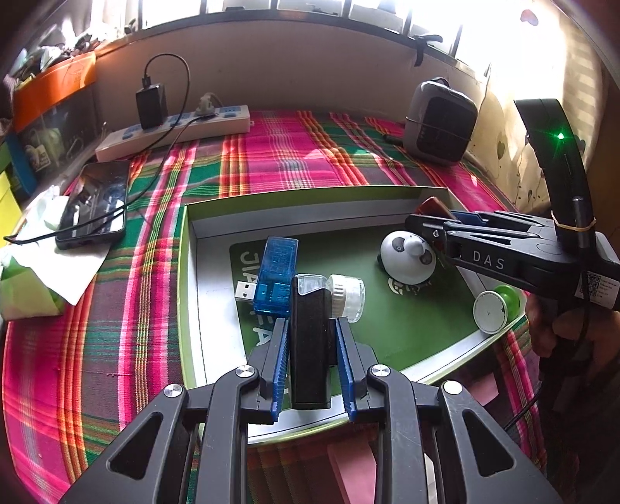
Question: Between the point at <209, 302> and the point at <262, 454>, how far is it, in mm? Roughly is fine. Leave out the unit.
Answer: 96

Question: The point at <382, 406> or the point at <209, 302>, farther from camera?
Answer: point at <209, 302>

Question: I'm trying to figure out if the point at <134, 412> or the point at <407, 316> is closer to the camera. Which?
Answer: point at <134, 412>

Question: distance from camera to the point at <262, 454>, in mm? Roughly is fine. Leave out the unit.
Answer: 92

